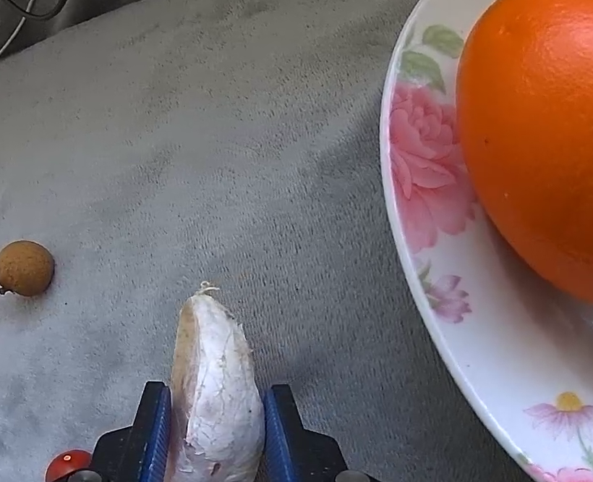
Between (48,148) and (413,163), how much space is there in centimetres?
19.7

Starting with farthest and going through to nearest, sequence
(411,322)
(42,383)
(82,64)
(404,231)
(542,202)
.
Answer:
(82,64), (42,383), (411,322), (404,231), (542,202)

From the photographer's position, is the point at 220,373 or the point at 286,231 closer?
the point at 220,373

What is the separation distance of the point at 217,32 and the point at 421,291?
0.500 feet

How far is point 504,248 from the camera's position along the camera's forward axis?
0.351 feet

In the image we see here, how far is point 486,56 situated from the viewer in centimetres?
8.3

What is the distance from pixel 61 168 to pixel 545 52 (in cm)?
21.5

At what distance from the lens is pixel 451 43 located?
11.8 cm

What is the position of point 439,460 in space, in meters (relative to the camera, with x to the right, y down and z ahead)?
(0.043, 0.060, 0.111)

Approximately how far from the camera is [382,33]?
15.5cm

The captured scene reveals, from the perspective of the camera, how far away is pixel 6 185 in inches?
8.79

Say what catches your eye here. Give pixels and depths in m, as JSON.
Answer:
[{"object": "flowered plate", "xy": [412, 233], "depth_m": 0.103}]

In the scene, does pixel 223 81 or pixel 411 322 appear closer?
pixel 411 322

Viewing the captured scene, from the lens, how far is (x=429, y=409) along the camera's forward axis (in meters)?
0.12

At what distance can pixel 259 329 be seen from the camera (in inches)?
5.62

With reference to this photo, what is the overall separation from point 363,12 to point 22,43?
267 mm

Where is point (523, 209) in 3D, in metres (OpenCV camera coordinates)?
(0.046, -0.007, 0.081)

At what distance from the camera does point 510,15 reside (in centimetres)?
7.8
